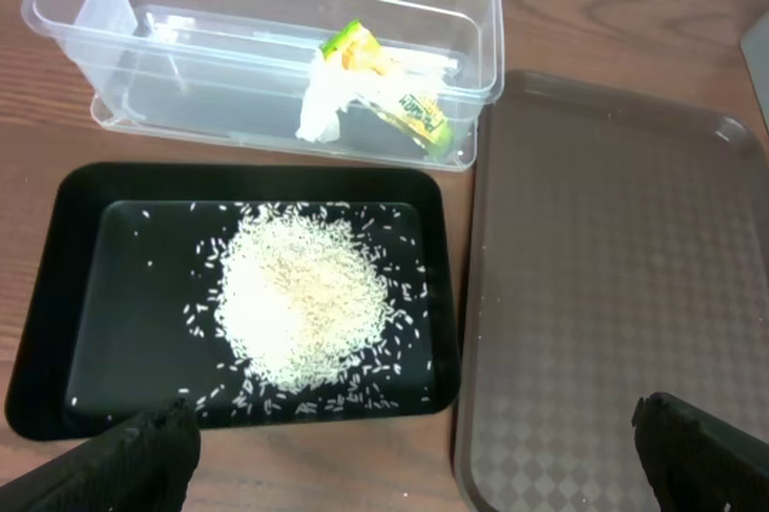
Operator: How far do I shift left or right to line up with the black tray at (111, 353)? A rough figure will do. Answer in a sentence.
Robot: To be in line with the black tray at (111, 353), the fingertips should slide 21 cm to the left.
Operator: What is the depth gap between the gripper fingertips and the black tray at (111, 353), along the approach direction only? A rough figure will do. Answer in a sentence.
Robot: For the fingertips to be even with the black tray at (111, 353), the arm must advance 18 cm.
